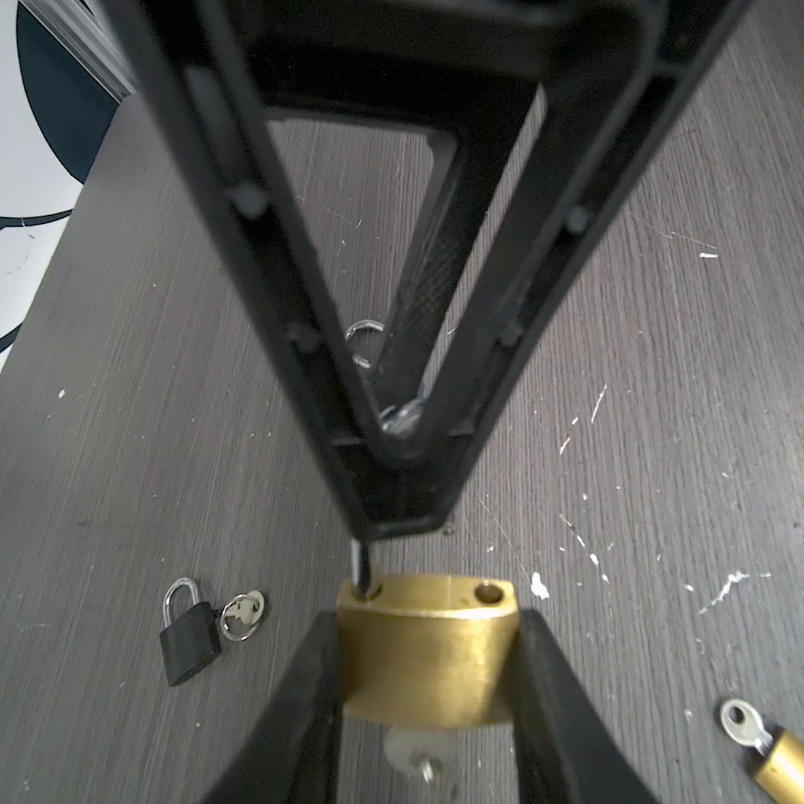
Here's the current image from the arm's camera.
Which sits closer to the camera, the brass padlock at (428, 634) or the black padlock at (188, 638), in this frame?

The brass padlock

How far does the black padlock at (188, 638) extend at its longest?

5.7cm

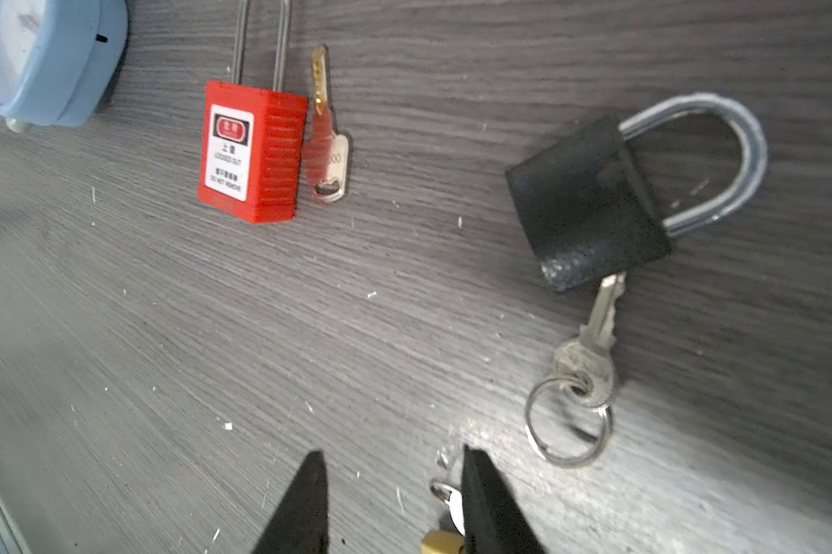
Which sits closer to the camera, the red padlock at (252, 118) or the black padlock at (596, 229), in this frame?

The black padlock

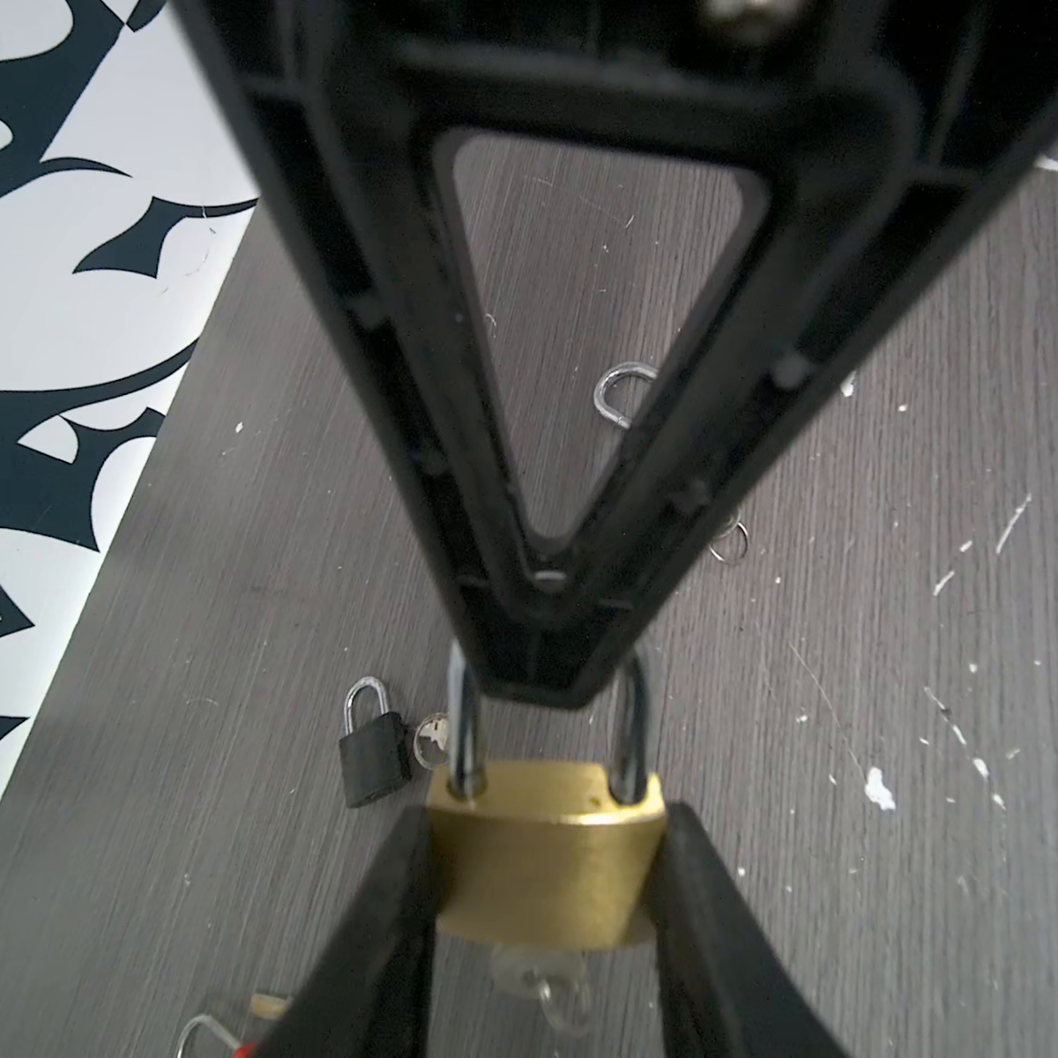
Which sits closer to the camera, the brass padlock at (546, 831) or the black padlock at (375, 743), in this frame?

The brass padlock

